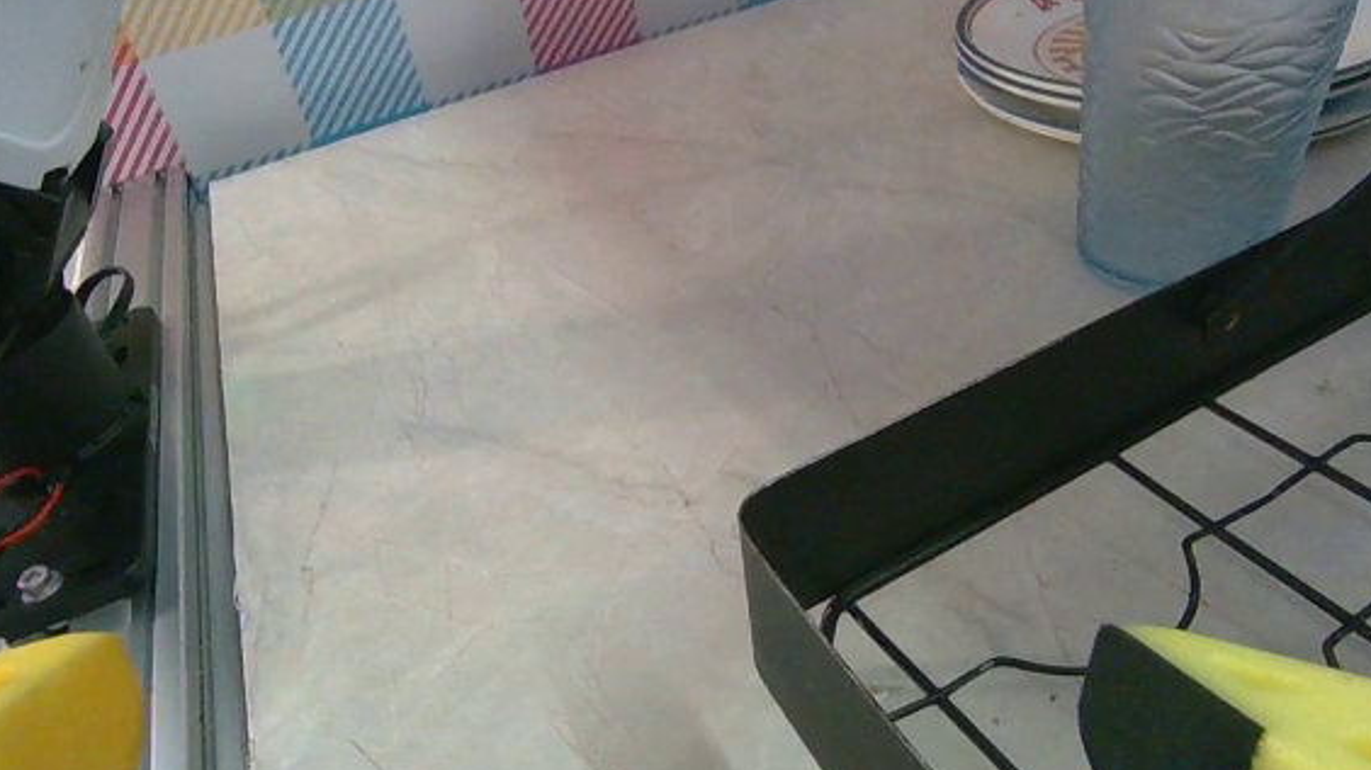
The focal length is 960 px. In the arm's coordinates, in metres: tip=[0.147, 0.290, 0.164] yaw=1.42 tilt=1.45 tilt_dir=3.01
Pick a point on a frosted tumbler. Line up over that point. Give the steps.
Frosted tumbler: pixel (1221, 15)
Spot straight below the gripper: below the image
Gap right in the image ≈ 0.186 m
Gap up in the image ≈ 0.235 m
Image right, in the arm's axes = (cos(yaw), sin(yaw)) = (cos(1.42), sin(1.42)) = (0.150, 0.989)
Image up, in the arm's axes = (-sin(yaw), cos(yaw)) = (-0.989, 0.150)
Move = gap right × image right + gap up × image up = 0.186 × (0.150, 0.989) + 0.235 × (-0.989, 0.150) = (-0.205, 0.219) m
New position = tip + move = (0.147, 0.290) + (-0.205, 0.219) = (-0.058, 0.509) m
Length of the move = √((-0.205)² + 0.219²) = 0.300 m
Lined up before moving (within 0.02 m)? 0.300 ≥ 0.02, so no
